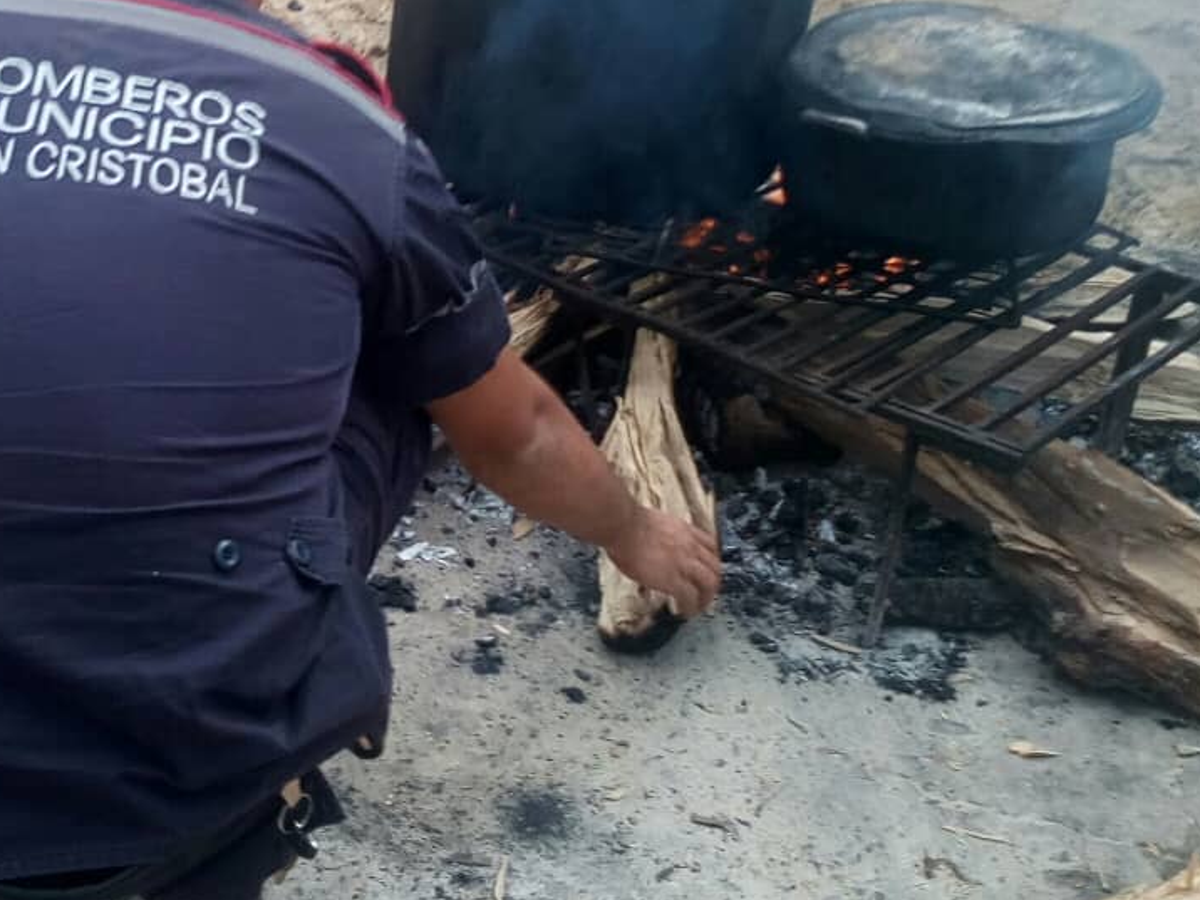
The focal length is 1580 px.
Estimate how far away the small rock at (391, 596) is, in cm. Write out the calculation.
Edge pixels: (373, 593), (417, 593)
Physical size ~ 9.1 cm
Apparent size = 417 - 373 = 44 px
Distance = focal length * physical size / apparent size = 1580 * 9.1 / 44 = 326.8 cm
